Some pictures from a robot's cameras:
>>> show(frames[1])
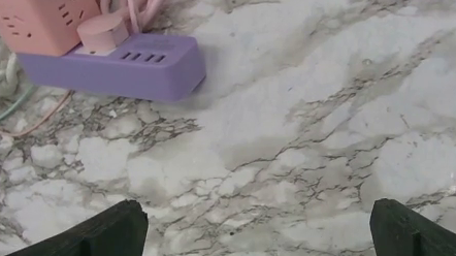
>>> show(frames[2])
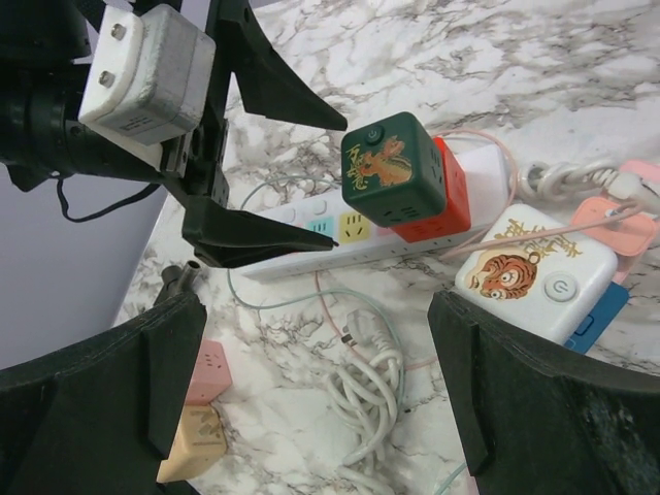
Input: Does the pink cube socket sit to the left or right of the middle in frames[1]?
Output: left
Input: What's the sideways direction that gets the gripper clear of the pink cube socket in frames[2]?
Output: right
